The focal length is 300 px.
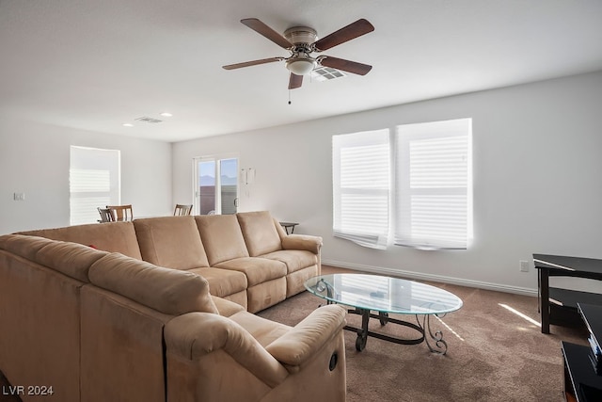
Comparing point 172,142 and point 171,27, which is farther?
point 172,142

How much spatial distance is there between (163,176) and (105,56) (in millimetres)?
4751

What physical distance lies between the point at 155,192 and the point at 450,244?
20.5 feet

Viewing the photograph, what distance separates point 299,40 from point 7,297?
2557mm

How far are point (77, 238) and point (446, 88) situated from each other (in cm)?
412

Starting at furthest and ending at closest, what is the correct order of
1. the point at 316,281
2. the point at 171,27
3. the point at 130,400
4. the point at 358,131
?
the point at 358,131 > the point at 316,281 > the point at 171,27 > the point at 130,400

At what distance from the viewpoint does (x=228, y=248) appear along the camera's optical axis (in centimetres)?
325

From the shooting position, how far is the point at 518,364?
2084 mm

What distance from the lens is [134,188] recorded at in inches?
259

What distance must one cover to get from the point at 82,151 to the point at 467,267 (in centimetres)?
694

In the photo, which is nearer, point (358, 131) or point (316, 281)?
point (316, 281)

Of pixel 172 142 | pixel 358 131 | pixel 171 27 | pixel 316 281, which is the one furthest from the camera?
pixel 172 142

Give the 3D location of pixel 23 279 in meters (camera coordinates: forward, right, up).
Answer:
(1.58, -1.46, -0.41)

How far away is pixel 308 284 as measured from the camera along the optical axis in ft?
8.82

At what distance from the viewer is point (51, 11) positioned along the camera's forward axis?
207cm

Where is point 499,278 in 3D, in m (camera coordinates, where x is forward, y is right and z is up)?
(3.69, 2.43, -0.95)

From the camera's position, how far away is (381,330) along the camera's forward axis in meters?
2.58

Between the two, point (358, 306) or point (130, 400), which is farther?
point (358, 306)

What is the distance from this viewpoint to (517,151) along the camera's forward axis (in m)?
3.56

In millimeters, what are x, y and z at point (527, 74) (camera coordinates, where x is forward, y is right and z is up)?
(3232, 2432, 1355)

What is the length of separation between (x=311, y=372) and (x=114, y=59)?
315 centimetres

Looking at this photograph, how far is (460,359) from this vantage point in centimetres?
216

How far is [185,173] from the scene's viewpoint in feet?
23.4
